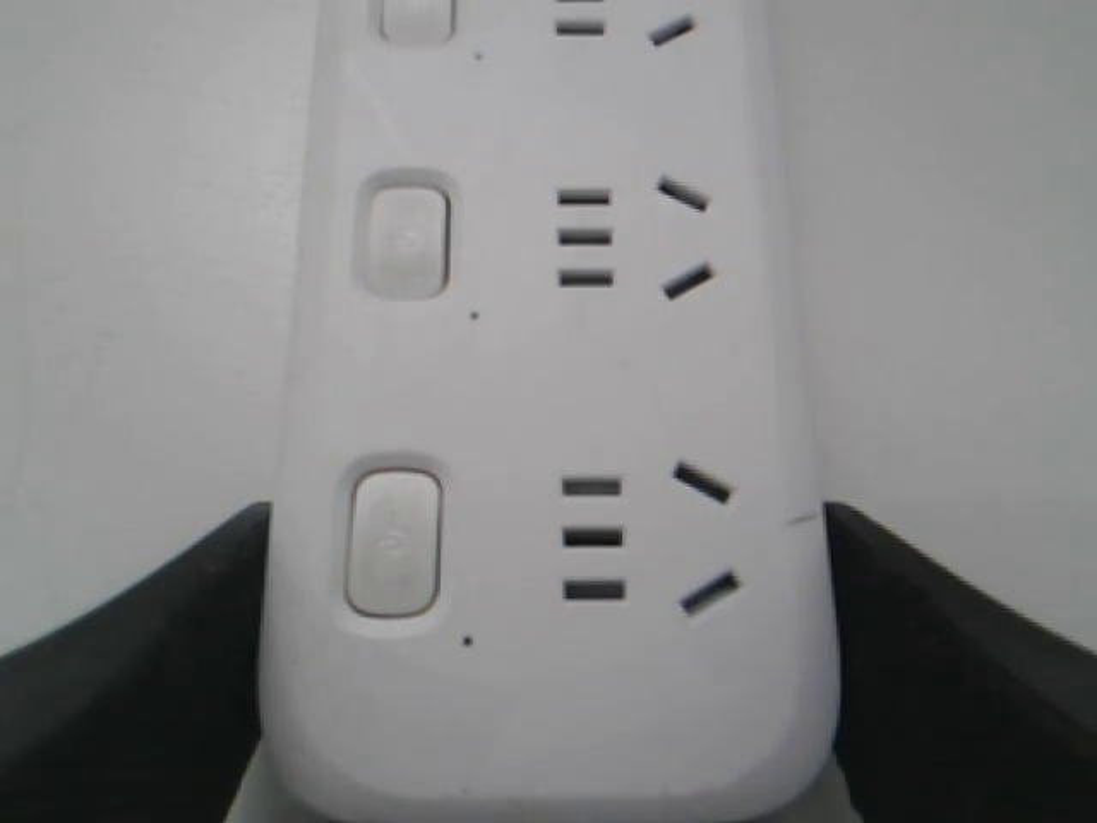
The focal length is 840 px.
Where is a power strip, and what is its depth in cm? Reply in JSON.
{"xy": [549, 516], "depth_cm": 10.8}
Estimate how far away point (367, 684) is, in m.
0.101
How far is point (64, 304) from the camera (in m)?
0.141
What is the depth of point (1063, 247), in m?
0.154
